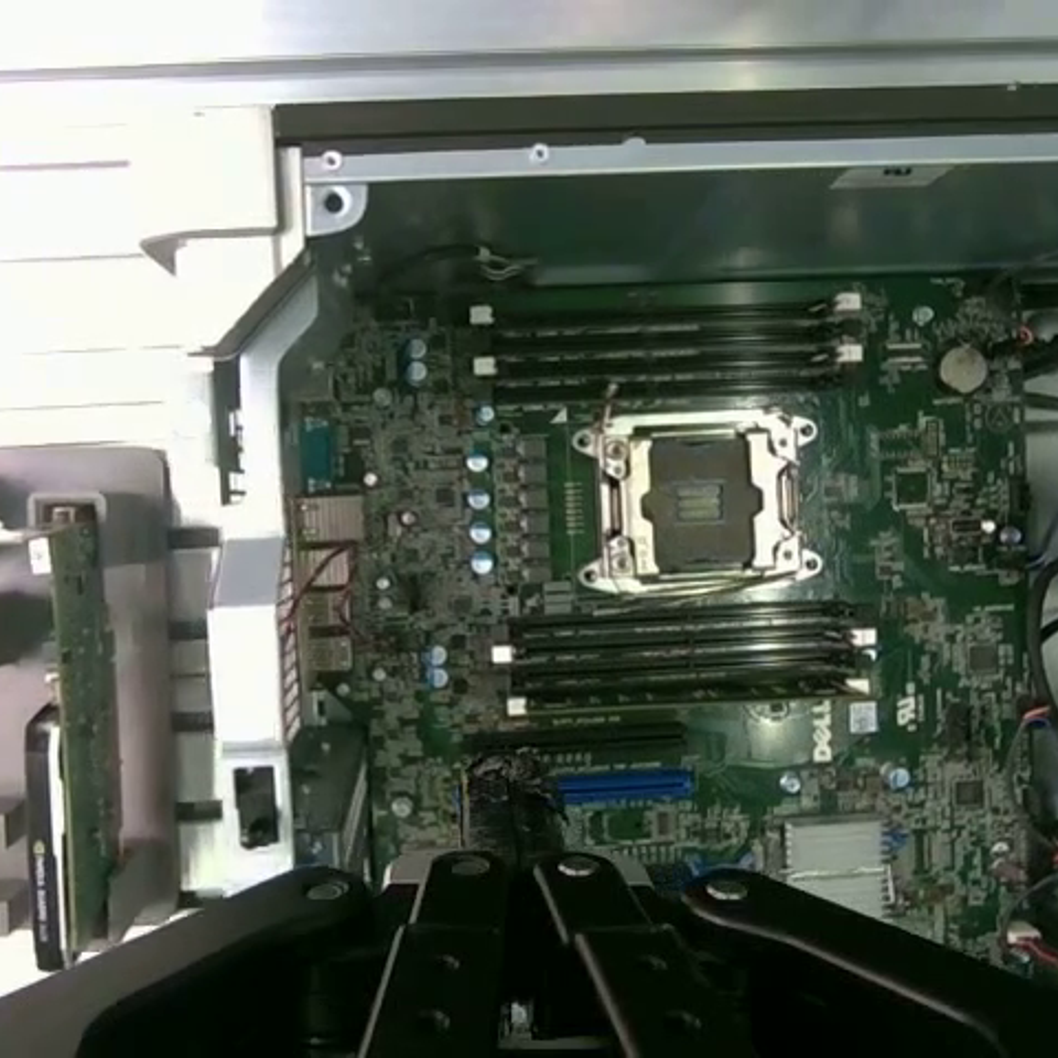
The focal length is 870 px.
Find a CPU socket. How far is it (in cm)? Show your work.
Pixel: (697, 486)
Opposite edges: (600, 506), (798, 499)
Size in pixels = sqrt((798 - 600)^2 + (506 - 499)^2) = 198 px
Physical size ≈ 8.3 cm
Depth = focal length * physical size / size in pixels = 870 * 8.3 / 198 = 36.5 cm
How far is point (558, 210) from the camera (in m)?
0.24
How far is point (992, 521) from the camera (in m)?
0.37
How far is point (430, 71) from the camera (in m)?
0.37
